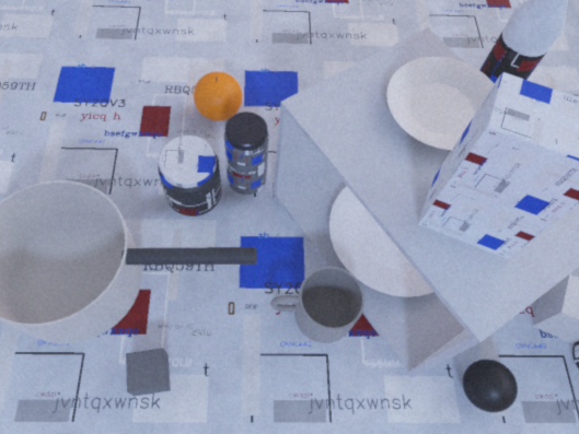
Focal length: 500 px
farther from camera: the box near (x=521, y=165) or the plate near (x=437, y=98)?
[a] the box
[b] the plate
Answer: b
For the log: distance between the jar near (x=246, y=152) and the point at (x=339, y=293)?
[a] 54mm
[b] 116mm
[c] 533mm
[d] 248mm
Answer: d
Tell me how far into the scene the jar near (x=246, y=152) sits, measured from the camera.
[a] 2563mm
[b] 697mm
[c] 1336mm
[d] 4916mm
Answer: b
